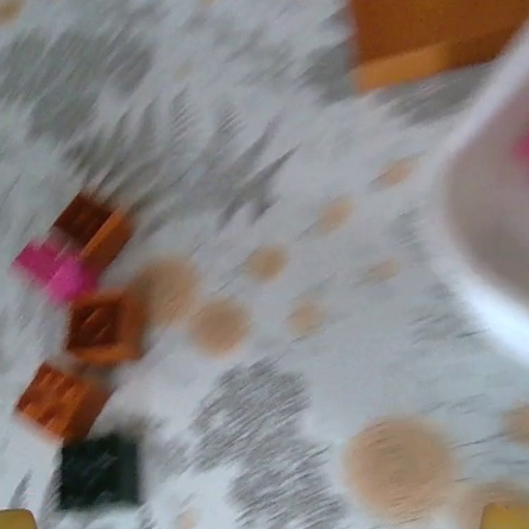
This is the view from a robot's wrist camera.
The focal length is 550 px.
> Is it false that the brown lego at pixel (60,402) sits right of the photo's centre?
yes
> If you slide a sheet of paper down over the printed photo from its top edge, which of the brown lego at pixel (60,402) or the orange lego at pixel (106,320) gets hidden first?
the orange lego
